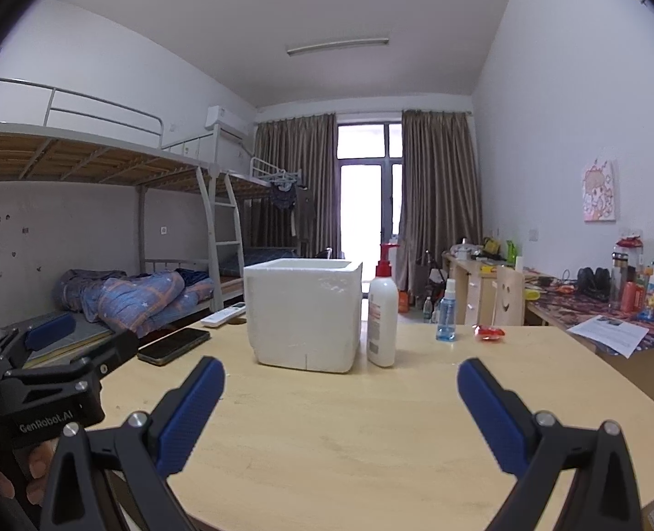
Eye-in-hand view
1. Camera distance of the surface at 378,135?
Approx. 381 cm.
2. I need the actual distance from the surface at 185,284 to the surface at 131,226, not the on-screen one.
Approx. 109 cm.
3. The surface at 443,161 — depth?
Approx. 340 cm.
